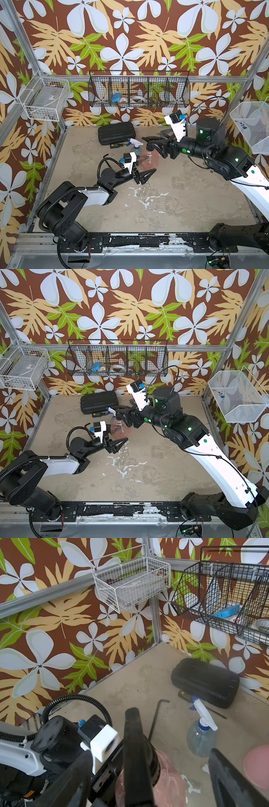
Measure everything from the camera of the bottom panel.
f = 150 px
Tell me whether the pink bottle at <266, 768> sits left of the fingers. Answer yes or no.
No.
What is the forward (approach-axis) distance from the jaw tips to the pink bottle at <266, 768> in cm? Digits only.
16.0
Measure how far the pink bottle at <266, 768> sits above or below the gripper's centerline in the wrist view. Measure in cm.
down by 25.7
